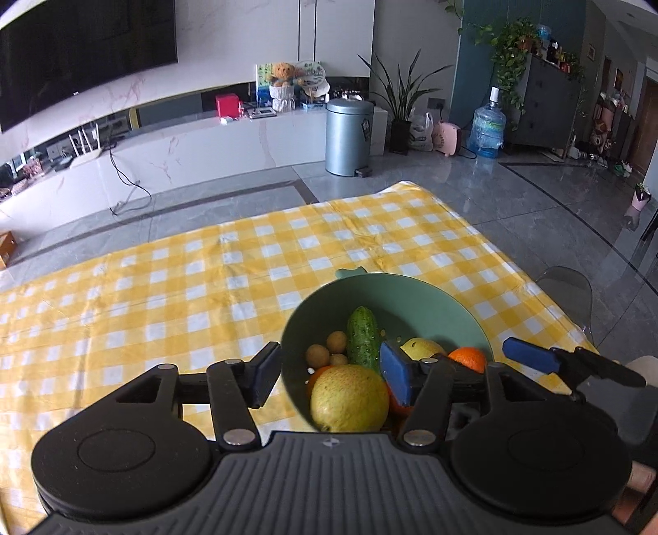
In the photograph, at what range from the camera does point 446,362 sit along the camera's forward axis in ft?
0.326

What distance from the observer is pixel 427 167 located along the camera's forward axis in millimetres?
1765

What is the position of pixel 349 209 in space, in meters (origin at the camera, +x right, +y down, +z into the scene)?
(0.037, -0.122, 0.567)

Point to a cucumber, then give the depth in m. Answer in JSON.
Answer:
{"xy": [363, 338], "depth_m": 0.301}

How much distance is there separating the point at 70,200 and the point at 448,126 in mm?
2414

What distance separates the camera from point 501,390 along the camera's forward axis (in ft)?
0.244

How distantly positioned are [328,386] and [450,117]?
253.2cm

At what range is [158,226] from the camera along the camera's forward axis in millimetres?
1230

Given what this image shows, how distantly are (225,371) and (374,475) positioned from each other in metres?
0.062

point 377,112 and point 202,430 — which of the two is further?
point 377,112

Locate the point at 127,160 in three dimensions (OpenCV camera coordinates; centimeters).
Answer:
(-104.5, -59.2, 125.2)

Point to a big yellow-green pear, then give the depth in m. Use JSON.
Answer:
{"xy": [350, 397], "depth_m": 0.202}

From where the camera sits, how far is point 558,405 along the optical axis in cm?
6.0

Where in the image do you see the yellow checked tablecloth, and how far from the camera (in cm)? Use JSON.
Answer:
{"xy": [206, 288], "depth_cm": 40.7}

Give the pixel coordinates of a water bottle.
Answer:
(487, 128)

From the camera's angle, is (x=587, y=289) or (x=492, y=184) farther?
(x=492, y=184)

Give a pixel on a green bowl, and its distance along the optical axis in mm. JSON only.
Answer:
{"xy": [411, 284], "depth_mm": 319}

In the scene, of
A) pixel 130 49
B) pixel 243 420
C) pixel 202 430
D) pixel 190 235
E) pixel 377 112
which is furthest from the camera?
pixel 377 112

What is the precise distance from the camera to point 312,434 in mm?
61

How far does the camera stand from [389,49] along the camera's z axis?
5.247 feet

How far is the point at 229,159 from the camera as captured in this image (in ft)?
4.954

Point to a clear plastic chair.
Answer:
(568, 288)

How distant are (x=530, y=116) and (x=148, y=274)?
2891 mm
